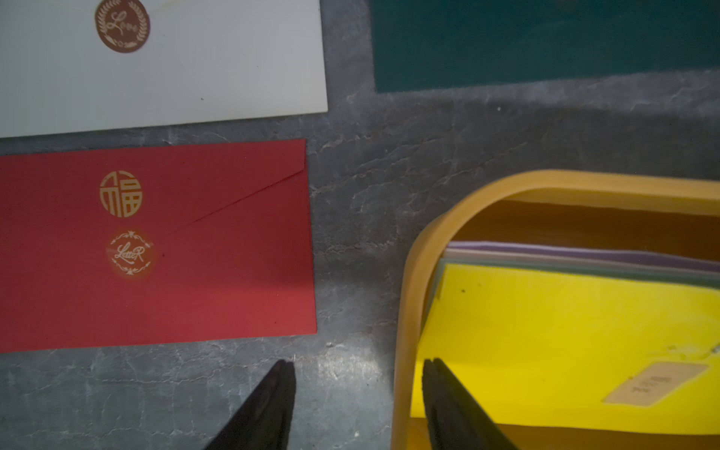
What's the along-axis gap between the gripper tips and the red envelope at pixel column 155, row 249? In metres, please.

The red envelope at pixel column 155, row 249: 0.066 metres.

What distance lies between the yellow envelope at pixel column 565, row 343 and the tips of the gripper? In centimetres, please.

Close to 8.9 centimetres.

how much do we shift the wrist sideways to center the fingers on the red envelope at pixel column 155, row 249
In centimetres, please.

Close to 12.0 centimetres to the left.

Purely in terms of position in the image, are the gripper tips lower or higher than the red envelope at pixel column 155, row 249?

In the image, the gripper tips appear lower than the red envelope at pixel column 155, row 249.

